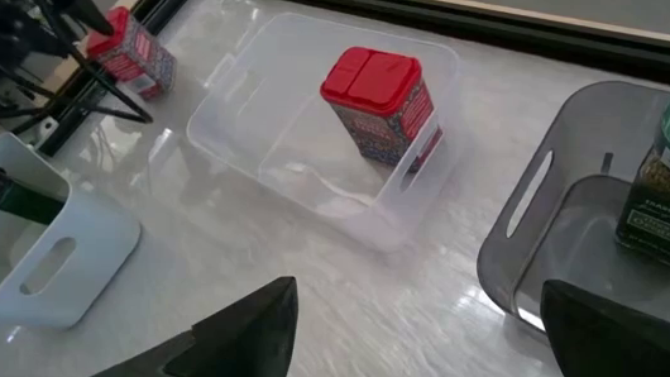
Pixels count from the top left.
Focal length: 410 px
(1) Which direction should the gripper move sideways to give the grey tray at pixel (559, 247) a wide berth?
Solution: left
(2) i'm wondering: would 6.7 centimetres forward take the fingertips past the grey tray at pixel (559, 247)?
Solution: nope
